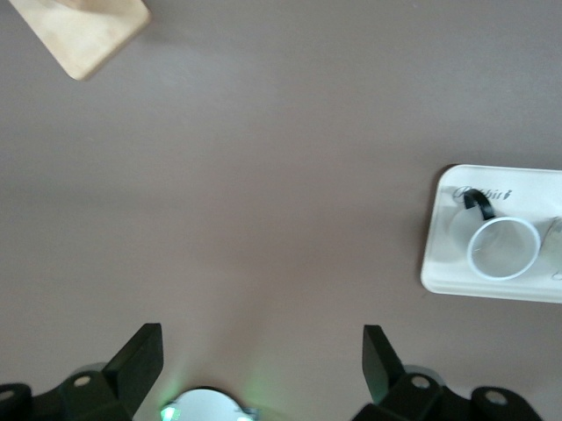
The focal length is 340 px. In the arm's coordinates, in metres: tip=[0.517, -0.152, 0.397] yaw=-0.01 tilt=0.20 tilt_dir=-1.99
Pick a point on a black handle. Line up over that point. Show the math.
Black handle: at (475, 197)
Spot straight below the gripper: (296, 186)
Error right in the image ≈ 0.252 m
Error up in the image ≈ -0.004 m
Image right, in the arm's axes = (cos(yaw), sin(yaw)) = (cos(-0.01), sin(-0.01)) = (1.000, -0.010)
Image up, in the arm's axes = (-sin(yaw), cos(yaw)) = (0.010, 1.000)
Move = error right × image right + error up × image up = 0.252 × (1.000, -0.010) + (-0.004) × (0.010, 1.000) = (0.252, -0.007) m
New position = tip + move = (0.517, -0.152) + (0.252, -0.007) = (0.769, -0.159) m
Distance to move = √(0.252² + (-0.007)²) = 0.252 m
Lined up to begin with (within 0.02 m)? 0.252 ≥ 0.02, so no
